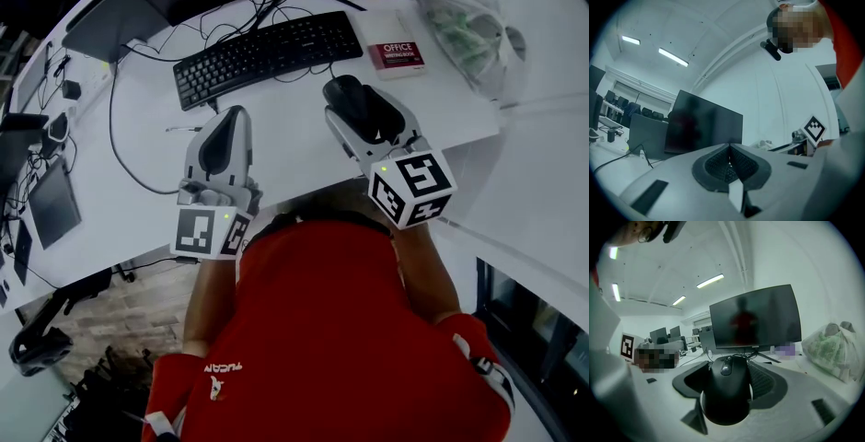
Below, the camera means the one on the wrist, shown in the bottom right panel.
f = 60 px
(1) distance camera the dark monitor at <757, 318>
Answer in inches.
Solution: Maybe 14.9in.
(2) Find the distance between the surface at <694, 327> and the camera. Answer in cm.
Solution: It's about 513.9cm away.
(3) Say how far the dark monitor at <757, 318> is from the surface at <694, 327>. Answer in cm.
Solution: approx 563.0cm
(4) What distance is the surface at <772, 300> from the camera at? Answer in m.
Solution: It's 0.329m away.
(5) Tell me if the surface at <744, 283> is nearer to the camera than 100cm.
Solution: no
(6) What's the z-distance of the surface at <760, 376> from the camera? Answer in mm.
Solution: The depth is 66mm.
